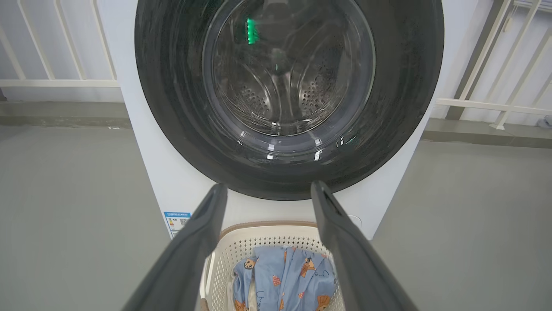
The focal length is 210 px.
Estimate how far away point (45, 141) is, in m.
1.00
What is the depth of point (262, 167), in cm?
42.9
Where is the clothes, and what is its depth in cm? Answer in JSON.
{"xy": [284, 277], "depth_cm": 44.2}
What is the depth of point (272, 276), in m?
0.44
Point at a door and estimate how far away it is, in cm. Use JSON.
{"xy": [181, 107], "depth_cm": 36.4}
